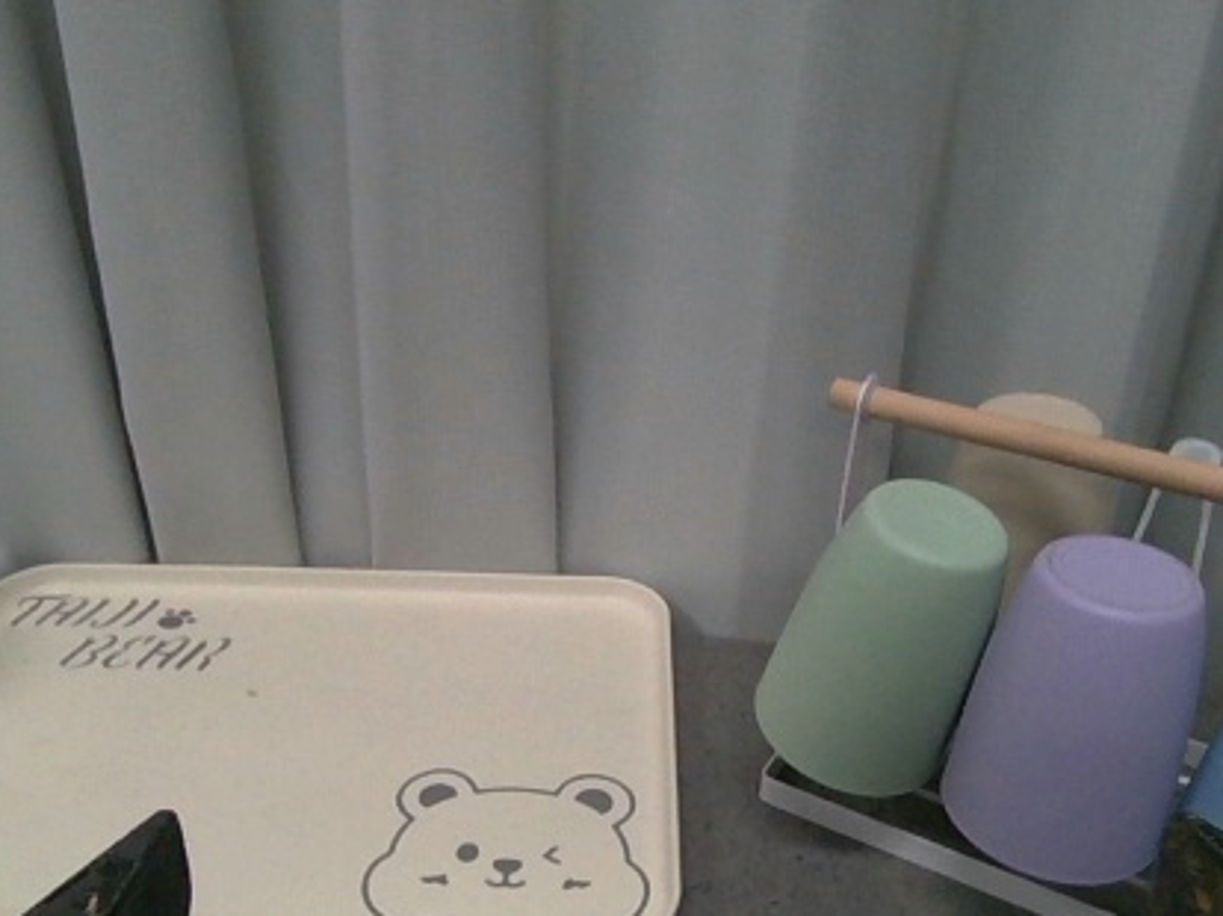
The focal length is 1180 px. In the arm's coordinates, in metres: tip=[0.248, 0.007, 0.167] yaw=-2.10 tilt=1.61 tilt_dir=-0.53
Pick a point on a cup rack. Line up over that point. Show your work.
Cup rack: at (1141, 468)
Where the gripper would land: below the image
Offset right in the image ≈ 0.214 m
Offset up in the image ≈ 0.342 m
Image right, in the arm's axes = (cos(yaw), sin(yaw)) = (cos(-2.10), sin(-2.10)) = (-0.505, -0.863)
Image up, in the arm's axes = (-sin(yaw), cos(yaw)) = (0.863, -0.505)
Move = offset right × image right + offset up × image up = 0.214 × (-0.505, -0.863) + 0.342 × (0.863, -0.505) = (0.187, -0.357) m
New position = tip + move = (0.248, 0.007) + (0.187, -0.357) = (0.435, -0.350) m
Length of the move = √(0.187² + (-0.357)²) = 0.403 m
Lined up already (within 0.02 m)? 0.403 ≥ 0.02, so no
